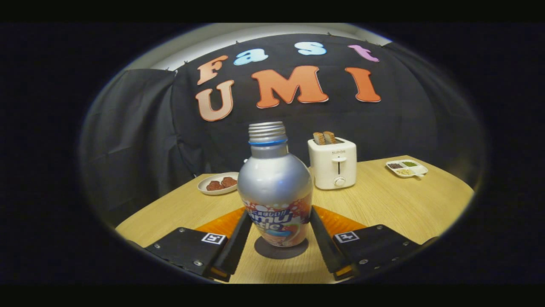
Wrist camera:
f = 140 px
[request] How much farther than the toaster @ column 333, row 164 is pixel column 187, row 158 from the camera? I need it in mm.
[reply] 626mm
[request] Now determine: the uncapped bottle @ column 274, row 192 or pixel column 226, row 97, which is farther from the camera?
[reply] pixel column 226, row 97
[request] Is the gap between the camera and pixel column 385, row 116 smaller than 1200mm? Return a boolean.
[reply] true
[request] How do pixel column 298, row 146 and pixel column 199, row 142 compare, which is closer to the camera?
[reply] pixel column 298, row 146
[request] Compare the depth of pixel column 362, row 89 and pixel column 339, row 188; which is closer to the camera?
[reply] pixel column 339, row 188
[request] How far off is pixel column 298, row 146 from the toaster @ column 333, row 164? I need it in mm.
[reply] 423mm
